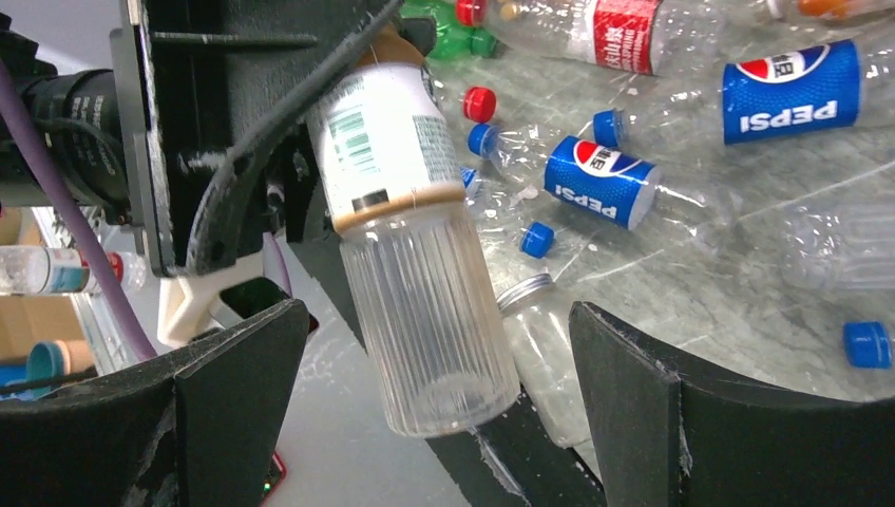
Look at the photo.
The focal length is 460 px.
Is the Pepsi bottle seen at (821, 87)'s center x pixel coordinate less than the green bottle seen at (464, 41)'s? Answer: No.
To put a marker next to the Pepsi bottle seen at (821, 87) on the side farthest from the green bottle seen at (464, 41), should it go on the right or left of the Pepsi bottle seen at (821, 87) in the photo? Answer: Right.
